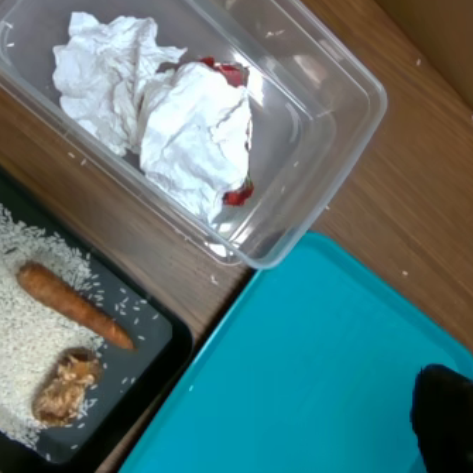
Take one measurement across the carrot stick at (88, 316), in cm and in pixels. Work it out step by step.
Physical size ≈ 12.3 cm
Endpoints: (20, 268), (133, 349)
Apparent size = √((133 - 20)² + (349 - 268)²) = 139 px
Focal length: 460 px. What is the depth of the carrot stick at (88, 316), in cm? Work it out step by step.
Depth = focal length × physical size / apparent size = 460 × 12.3 / 139 = 40.7 cm
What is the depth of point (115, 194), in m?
0.42
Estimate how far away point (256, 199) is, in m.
0.46
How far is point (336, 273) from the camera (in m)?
0.48
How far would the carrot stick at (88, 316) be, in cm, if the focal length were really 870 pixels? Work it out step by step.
Depth = focal length × physical size / apparent size = 870 × 12.3 / 139 = 77.0 cm
